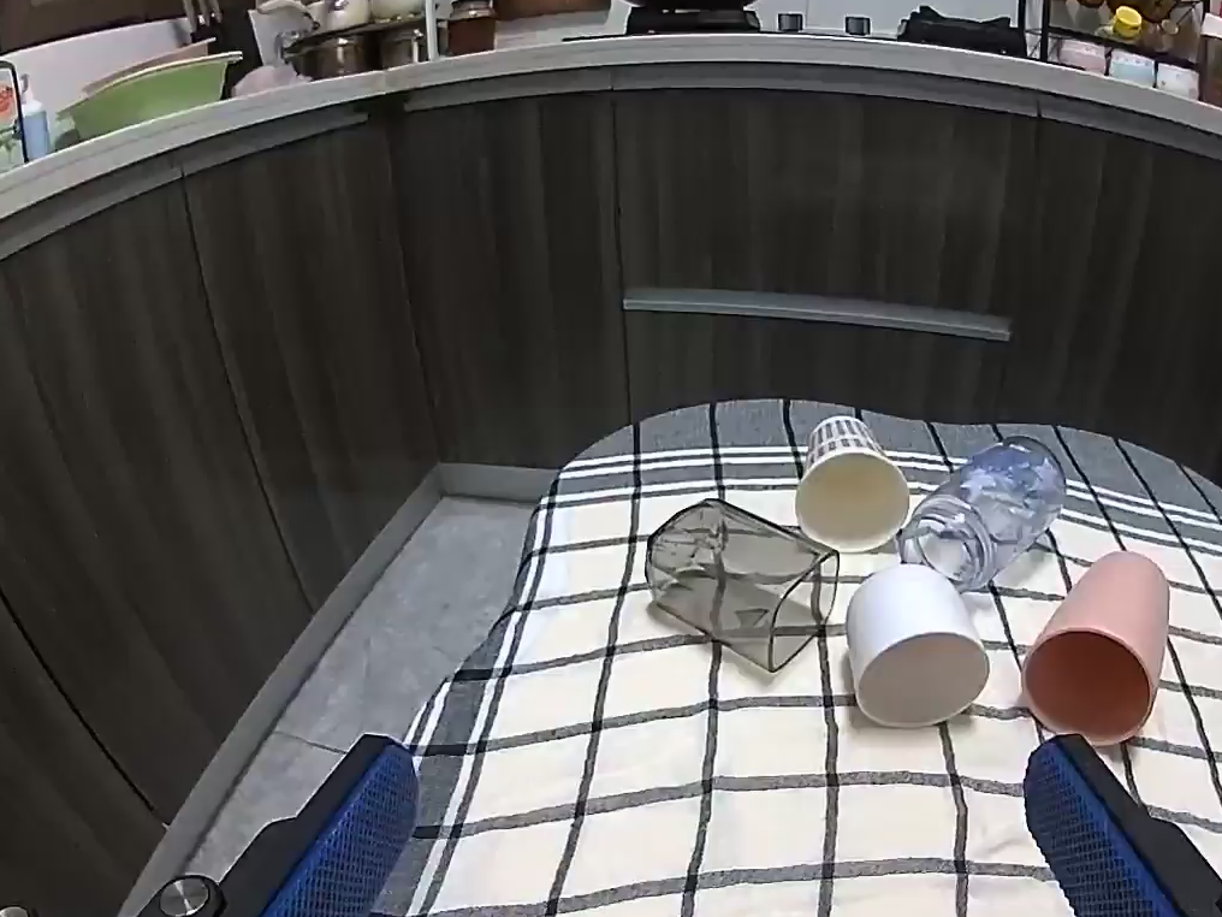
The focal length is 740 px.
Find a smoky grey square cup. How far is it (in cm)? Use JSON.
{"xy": [742, 583], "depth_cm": 37.7}
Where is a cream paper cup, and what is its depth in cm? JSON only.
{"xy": [850, 492], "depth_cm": 46.5}
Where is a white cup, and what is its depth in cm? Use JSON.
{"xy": [917, 649], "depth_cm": 33.4}
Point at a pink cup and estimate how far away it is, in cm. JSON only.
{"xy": [1097, 667], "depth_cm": 36.1}
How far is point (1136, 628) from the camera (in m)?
0.324
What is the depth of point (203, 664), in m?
0.747
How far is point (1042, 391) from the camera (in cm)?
105.5
